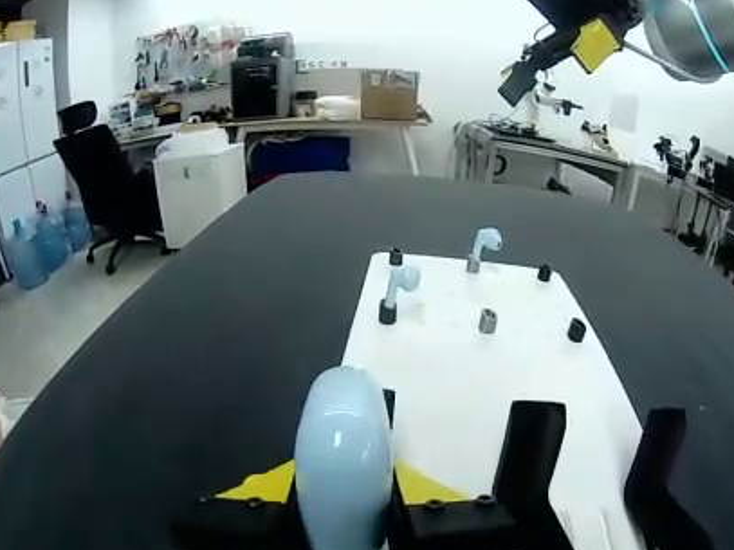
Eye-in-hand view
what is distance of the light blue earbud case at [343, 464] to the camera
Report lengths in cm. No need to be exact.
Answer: 8cm, roughly.
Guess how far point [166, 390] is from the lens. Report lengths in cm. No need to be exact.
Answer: Roughly 18cm.
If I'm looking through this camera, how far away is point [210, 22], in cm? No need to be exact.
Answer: It's about 253cm away.
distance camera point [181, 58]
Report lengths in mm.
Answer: Approximately 2670mm.
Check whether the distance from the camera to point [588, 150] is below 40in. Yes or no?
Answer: no
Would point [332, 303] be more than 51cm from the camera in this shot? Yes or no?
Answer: no
